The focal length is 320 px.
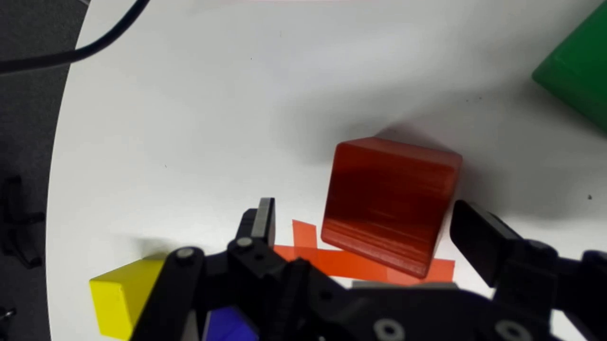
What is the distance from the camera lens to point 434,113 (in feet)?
0.559

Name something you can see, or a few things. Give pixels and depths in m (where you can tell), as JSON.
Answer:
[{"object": "red cube", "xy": [391, 199], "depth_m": 0.141}, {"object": "black cable", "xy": [102, 43]}]

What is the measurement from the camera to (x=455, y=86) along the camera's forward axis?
164mm

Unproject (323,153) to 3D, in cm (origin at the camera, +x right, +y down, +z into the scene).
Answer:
(1.6, -1.1, 20.6)

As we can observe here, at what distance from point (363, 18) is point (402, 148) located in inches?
3.15

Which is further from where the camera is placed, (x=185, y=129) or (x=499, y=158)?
(x=185, y=129)

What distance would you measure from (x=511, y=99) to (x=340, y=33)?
9.6 cm

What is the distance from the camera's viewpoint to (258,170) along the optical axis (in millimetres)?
234

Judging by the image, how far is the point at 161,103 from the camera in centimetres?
27.6

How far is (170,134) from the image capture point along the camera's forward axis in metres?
0.276

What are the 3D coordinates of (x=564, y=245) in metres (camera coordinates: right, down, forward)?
(0.123, 0.035, 0.150)

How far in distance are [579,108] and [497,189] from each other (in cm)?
4.8

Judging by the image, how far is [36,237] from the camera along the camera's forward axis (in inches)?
82.98

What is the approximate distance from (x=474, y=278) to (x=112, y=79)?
33.2 centimetres

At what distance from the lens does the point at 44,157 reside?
6.377 ft

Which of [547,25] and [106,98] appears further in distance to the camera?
[106,98]

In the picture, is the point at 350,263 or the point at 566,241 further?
the point at 350,263

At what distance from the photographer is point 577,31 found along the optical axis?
0.101 m
